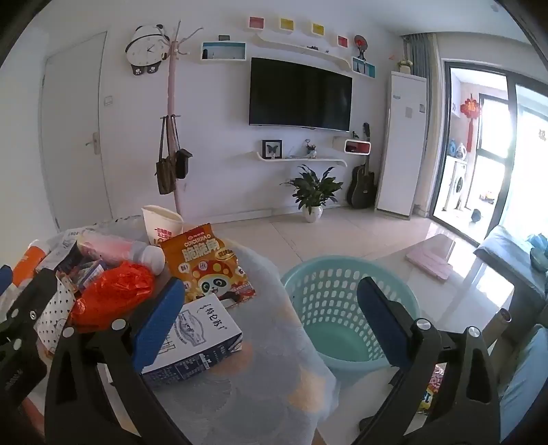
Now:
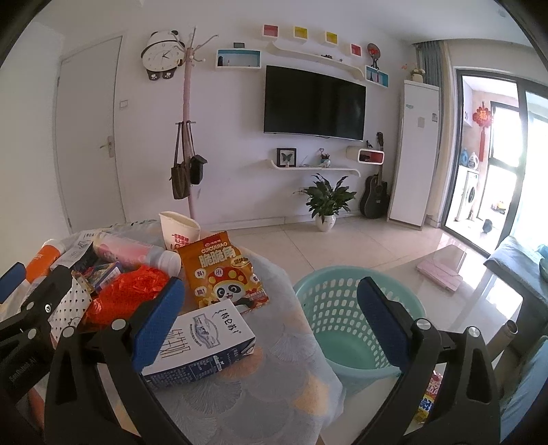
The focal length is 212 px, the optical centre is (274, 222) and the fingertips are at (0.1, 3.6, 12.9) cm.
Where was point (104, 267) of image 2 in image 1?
[88, 265]
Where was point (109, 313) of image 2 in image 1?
[94, 313]
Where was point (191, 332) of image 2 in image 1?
[176, 330]
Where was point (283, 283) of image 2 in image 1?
[271, 275]
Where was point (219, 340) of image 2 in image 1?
[204, 336]
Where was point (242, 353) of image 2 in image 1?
[230, 350]
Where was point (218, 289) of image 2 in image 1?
[203, 284]
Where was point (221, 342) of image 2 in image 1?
[207, 339]
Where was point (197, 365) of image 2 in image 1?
[183, 364]
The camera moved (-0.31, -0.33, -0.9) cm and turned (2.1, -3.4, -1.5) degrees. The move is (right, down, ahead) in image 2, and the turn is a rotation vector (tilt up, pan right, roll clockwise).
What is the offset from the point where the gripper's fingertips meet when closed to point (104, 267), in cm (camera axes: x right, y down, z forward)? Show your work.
In image 1: (88, 265)
Lens distortion: too large to triangulate
Depth by eye ≈ 21.1 cm
Right of the camera ≈ -22.8 cm
Down from the camera ≈ 6.1 cm
Offset = (right, down, depth) − fingertips = (-22.8, 6.1, 21.1) − (0.1, 3.6, 12.9) = (-22.9, 2.5, 8.2) cm
Is that point where the fingertips would close? no
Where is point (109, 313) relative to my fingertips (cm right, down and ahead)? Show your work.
In image 1: (94, 313)
Lens distortion: too large to triangulate
Depth by eye ≈ 15.1 cm
Right of the camera ≈ -16.8 cm
Down from the camera ≈ 9.3 cm
Offset = (right, down, depth) − fingertips = (-16.8, 9.3, 15.1) − (0.1, 3.6, 12.9) = (-16.9, 5.7, 2.2) cm
Is that point where the fingertips would close? no
